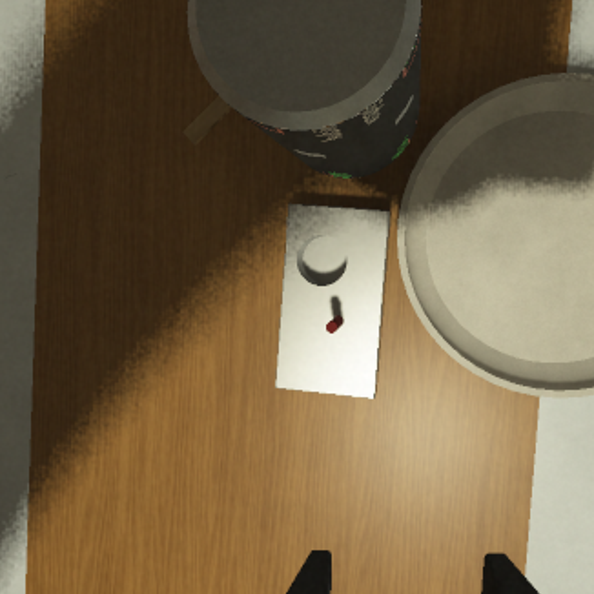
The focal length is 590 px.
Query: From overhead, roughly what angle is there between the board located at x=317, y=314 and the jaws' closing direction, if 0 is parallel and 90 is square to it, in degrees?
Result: 86
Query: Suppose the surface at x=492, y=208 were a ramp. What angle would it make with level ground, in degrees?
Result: 0
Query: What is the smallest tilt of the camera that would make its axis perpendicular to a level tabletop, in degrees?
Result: 13
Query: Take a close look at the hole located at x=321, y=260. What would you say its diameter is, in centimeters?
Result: 2.3
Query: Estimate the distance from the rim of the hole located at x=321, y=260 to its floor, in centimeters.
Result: 1.5
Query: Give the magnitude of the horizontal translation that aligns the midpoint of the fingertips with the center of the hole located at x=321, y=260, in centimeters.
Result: 6.3
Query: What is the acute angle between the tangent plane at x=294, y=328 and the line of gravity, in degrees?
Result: 90
